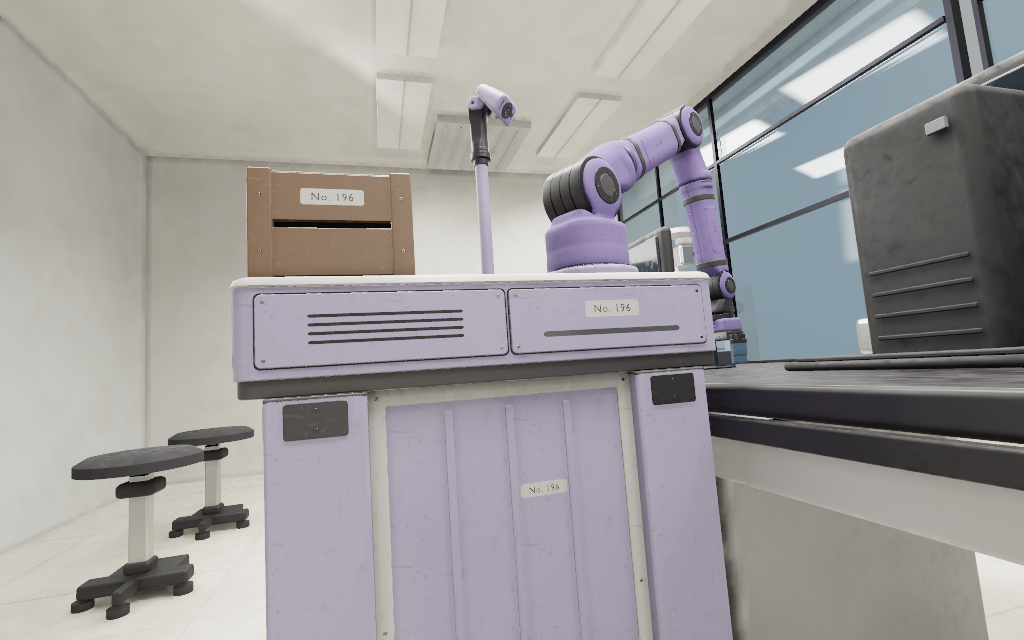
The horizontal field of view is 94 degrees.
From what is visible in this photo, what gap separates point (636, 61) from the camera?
3.526m

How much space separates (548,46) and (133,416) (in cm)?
449.7

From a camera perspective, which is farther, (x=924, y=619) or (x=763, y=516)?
(x=924, y=619)

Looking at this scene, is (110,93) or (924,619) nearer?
(924,619)

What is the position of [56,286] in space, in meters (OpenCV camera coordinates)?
(-3.013, -0.222, 3.169)

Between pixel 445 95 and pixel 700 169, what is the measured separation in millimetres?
3189

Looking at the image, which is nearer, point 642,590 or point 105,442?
point 642,590

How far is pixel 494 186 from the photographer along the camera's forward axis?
5427mm

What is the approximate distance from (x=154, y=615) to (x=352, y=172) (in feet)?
13.776

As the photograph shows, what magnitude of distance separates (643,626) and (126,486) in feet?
7.121

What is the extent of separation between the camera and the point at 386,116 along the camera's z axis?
403.2 centimetres

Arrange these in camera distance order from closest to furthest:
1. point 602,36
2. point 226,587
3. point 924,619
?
point 924,619, point 226,587, point 602,36

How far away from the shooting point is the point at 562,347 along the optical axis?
26.62 inches

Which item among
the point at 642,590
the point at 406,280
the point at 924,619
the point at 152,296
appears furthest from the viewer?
the point at 152,296

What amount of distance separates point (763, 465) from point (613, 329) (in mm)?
320

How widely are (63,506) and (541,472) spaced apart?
4009 mm

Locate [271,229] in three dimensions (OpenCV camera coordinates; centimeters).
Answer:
(-31.1, -11.7, 62.0)

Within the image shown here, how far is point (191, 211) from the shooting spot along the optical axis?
4.574 meters

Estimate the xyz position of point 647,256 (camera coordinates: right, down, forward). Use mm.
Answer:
(549, -257, 1940)

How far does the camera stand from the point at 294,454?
0.573 meters

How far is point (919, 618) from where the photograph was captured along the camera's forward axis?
992mm

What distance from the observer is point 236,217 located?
4.674 metres

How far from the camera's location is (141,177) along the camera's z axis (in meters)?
4.407
